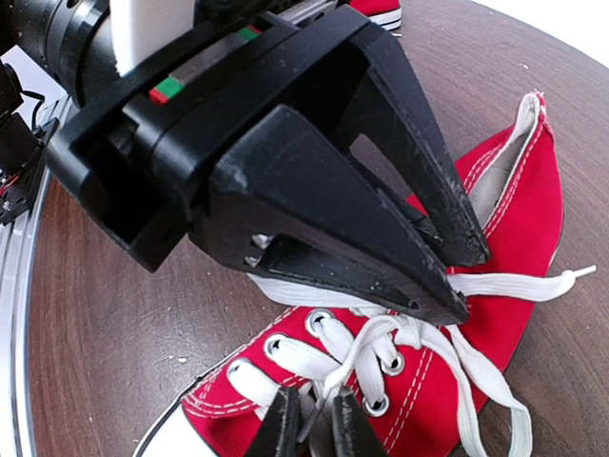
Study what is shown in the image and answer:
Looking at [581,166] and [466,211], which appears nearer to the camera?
[466,211]

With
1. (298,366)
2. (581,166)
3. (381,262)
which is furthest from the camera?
(581,166)

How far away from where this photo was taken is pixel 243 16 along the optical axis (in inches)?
2.49

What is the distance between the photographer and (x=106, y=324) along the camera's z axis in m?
0.163

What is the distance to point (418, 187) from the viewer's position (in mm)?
87

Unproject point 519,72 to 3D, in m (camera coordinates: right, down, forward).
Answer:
(0.224, -0.164, 0.267)

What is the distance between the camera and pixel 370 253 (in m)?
0.065

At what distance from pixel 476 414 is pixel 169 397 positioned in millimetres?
137

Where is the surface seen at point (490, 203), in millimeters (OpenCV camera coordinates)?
(81, -10, 128)

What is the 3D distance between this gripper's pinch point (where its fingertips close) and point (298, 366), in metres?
0.013

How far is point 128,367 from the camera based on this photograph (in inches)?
5.72

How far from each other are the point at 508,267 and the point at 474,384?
0.050 meters

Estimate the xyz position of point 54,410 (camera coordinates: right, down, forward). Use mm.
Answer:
(-153, 111, 130)

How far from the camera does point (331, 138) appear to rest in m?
0.092

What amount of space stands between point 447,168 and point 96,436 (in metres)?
0.203

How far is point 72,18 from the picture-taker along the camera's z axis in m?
0.063

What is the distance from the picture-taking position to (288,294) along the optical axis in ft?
0.356

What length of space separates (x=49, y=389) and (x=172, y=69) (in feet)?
0.680

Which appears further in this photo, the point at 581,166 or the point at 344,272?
the point at 581,166

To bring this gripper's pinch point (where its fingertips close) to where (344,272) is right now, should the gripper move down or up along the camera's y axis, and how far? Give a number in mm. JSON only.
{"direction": "up", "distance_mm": 41}

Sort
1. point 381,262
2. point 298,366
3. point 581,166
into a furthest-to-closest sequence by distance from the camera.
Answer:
point 581,166, point 298,366, point 381,262

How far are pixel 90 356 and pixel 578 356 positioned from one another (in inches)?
10.52

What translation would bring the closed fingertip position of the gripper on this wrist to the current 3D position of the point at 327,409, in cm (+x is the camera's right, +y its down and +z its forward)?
(0.4, 0.0, -0.6)

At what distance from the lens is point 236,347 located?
148mm

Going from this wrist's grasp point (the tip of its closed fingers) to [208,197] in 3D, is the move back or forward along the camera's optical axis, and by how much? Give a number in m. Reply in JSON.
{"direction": "back", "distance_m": 0.033}

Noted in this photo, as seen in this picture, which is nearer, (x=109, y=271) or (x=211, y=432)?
(x=211, y=432)
